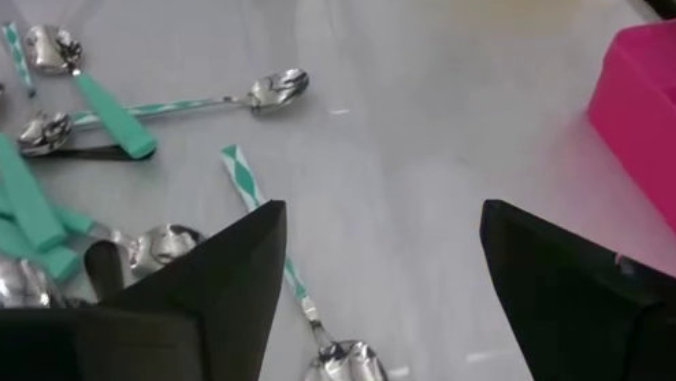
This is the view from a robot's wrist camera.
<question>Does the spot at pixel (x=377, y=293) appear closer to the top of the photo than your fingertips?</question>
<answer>No.</answer>
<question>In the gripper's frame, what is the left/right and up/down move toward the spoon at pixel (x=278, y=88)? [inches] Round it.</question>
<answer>Move 2 in left and 1 in down.</answer>
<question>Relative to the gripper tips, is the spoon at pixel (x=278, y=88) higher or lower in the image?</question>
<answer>The spoon at pixel (x=278, y=88) is higher in the image.</answer>
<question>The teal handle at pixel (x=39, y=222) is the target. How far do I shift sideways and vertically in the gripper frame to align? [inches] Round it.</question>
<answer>Move 7 in left and 3 in down.</answer>
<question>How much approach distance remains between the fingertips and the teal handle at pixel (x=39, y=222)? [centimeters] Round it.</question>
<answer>Around 13 cm forward.</answer>
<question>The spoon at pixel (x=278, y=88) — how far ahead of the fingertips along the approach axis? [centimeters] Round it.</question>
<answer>Roughly 23 cm.</answer>
